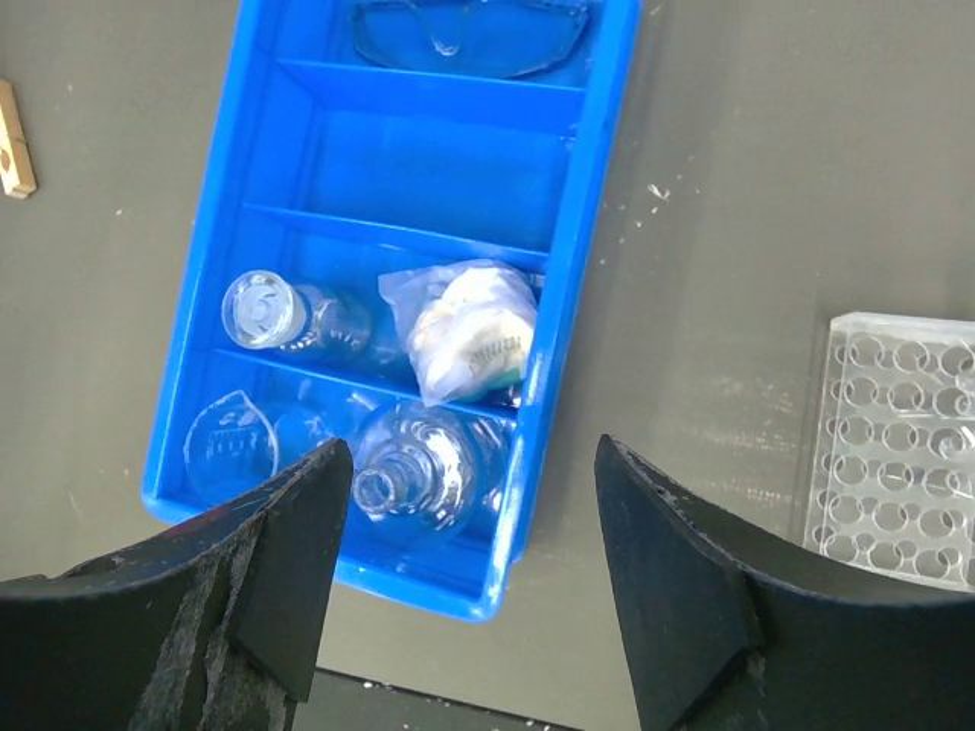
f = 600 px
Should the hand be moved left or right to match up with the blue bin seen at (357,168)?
left
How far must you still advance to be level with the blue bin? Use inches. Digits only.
10.2
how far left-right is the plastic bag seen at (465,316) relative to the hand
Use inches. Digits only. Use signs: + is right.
-0.3
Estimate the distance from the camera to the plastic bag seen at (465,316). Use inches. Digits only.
12.4
